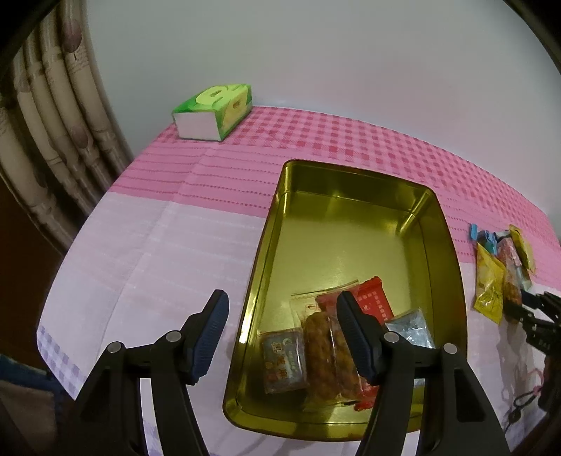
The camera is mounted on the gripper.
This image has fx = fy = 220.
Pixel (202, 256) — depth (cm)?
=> ~20.7 centimetres.
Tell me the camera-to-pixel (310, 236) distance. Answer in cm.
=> ~21.9 centimetres.
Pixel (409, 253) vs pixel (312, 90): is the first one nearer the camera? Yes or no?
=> Yes.
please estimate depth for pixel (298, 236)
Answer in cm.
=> ~21.8 centimetres.
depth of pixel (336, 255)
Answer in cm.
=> ~20.7 centimetres.
